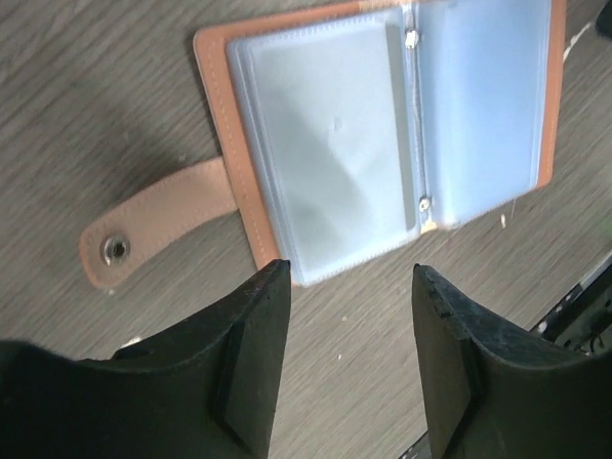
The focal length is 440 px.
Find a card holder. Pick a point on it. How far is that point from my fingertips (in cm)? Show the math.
Where the fingertips would meet: at (349, 269), depth ≈ 14.9 cm
Card holder: at (382, 95), depth ≈ 16.2 cm
Ahead = object depth - fingertip depth = 16.2 - 14.9 = 1.3 cm
Right of the fingertips ≈ 1.2 cm
Down from the fingertips ≈ -6.2 cm
Total distance = √(ahead² + right² + down²) = √(1.3² + 1.2² + (-6.2)²) = 6.4 cm
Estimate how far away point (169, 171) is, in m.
0.151
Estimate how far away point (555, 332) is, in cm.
29.5
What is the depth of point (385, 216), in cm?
18.3
